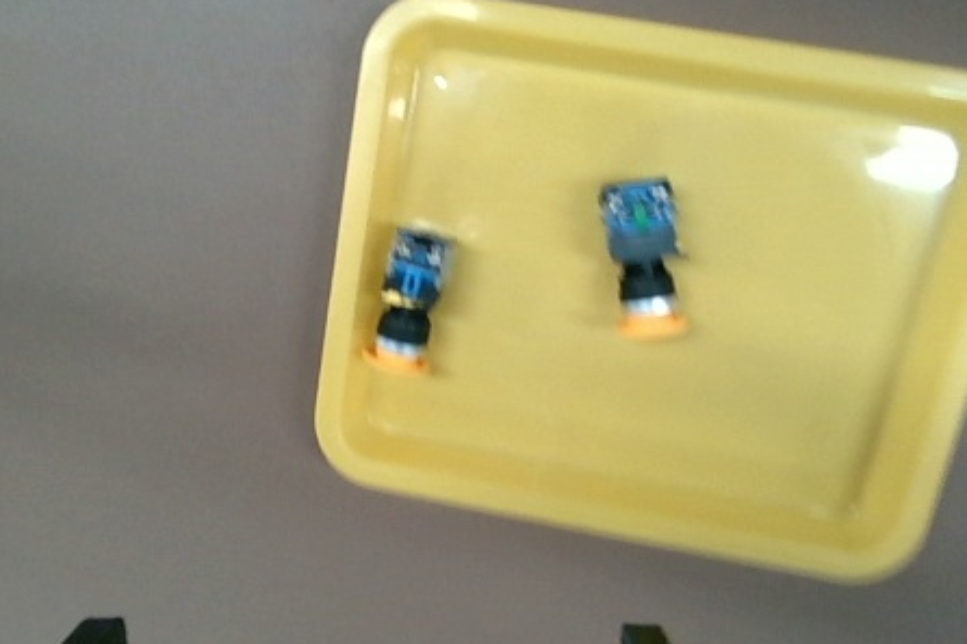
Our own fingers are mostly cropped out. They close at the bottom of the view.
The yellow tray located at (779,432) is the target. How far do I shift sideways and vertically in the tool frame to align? Right by 8.1 in; down by 1.1 in.
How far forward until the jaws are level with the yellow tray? 11.9 in.
